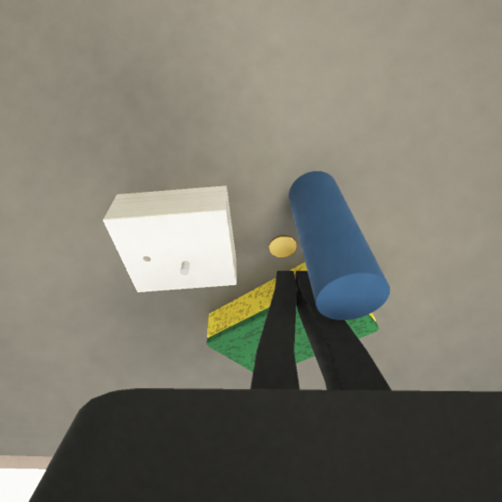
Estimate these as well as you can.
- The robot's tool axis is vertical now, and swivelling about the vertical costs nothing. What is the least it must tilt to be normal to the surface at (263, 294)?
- 90°
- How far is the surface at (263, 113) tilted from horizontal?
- 0°
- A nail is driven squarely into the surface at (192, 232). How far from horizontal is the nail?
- 90°
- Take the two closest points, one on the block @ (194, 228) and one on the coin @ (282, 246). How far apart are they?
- 0.9 inches
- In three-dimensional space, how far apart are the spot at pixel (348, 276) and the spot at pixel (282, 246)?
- 3.6 inches
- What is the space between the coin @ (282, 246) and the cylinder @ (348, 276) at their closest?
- 0.7 inches
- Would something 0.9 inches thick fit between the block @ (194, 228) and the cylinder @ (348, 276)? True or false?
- True
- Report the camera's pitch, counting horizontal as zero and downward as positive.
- 48°
